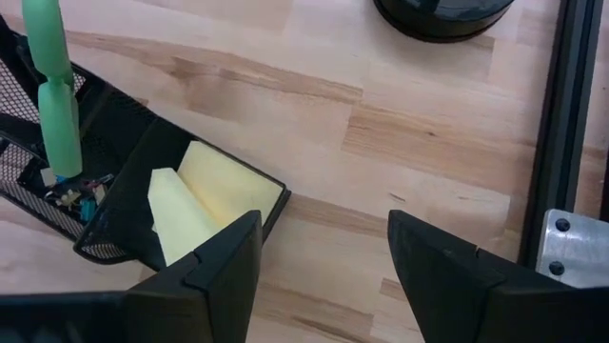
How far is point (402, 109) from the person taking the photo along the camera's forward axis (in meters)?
0.259

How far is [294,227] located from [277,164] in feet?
0.173

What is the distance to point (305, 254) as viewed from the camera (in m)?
0.242

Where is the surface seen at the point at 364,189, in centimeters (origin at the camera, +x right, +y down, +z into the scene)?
(4.9, 1.5, 24.9)

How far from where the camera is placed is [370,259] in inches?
9.42

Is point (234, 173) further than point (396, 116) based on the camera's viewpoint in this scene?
No

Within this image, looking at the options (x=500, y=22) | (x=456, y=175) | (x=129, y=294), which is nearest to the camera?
(x=129, y=294)

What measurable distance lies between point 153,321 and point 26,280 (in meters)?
0.299

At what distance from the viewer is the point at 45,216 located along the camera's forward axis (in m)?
0.223

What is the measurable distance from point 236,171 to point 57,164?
0.117 m

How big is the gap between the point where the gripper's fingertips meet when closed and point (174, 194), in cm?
14.1

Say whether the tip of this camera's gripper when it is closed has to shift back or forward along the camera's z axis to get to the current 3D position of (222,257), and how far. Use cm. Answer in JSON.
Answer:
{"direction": "back", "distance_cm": 4.0}

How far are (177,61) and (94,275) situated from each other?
19.1 centimetres

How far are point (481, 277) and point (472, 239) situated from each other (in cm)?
20.4

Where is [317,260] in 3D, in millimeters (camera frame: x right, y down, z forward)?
(11, 70, 241)

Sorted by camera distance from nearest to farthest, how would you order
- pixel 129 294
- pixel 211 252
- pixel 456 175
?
pixel 129 294, pixel 211 252, pixel 456 175

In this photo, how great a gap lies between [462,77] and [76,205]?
336 mm

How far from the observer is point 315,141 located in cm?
25.7

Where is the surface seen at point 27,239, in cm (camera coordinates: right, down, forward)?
(-22.7, 5.7, 25.2)

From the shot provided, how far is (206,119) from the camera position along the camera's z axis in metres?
0.264

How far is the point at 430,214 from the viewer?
24.4cm

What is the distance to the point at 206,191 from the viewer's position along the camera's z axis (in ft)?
0.743

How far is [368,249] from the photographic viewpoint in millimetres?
241

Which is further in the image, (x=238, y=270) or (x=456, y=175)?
(x=456, y=175)

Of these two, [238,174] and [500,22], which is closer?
[238,174]

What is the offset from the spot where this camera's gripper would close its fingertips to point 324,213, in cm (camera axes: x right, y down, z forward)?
(0.7, 1.6, 13.8)

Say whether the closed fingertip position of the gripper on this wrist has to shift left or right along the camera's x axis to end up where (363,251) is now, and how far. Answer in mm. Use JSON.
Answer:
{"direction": "right", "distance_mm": 37}
